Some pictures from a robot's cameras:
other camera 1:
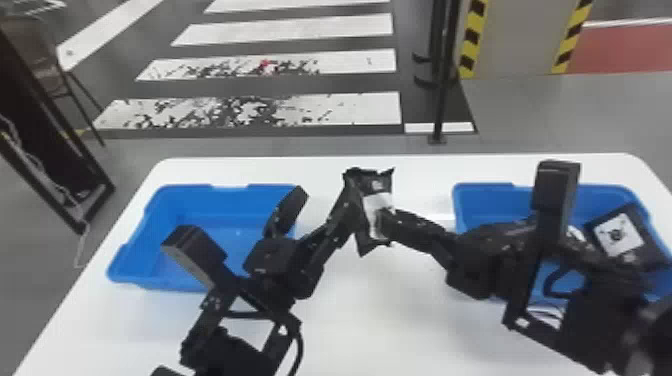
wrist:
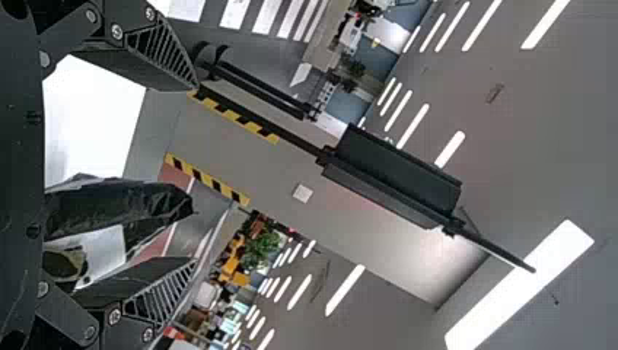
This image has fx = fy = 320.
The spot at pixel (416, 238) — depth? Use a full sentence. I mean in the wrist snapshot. Seen from the camera, the spot at pixel (416, 238) lies at a depth of 2.52 meters.
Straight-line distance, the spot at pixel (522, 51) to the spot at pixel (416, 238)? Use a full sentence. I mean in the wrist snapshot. A straight line from the spot at pixel (522, 51) to the spot at pixel (416, 238) would be 2.90 meters long.
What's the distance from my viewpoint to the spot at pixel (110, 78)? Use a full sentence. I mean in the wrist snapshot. In camera coordinates, the spot at pixel (110, 78) has a depth of 0.45 meters.
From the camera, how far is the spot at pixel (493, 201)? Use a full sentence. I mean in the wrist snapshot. Measured from the camera, the spot at pixel (493, 201) is 2.79 meters away.
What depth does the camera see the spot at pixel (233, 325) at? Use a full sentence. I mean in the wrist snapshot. The spot at pixel (233, 325) has a depth from the camera of 9.24 meters.
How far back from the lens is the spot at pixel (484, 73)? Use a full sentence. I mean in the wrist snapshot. The range from the camera to the spot at pixel (484, 73) is 4.46 meters.
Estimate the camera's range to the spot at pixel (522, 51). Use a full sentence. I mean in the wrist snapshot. The estimated depth of the spot at pixel (522, 51) from the camera is 3.76 meters.
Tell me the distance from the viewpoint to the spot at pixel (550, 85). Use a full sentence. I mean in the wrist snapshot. From the lens, the spot at pixel (550, 85) is about 2.91 meters away.
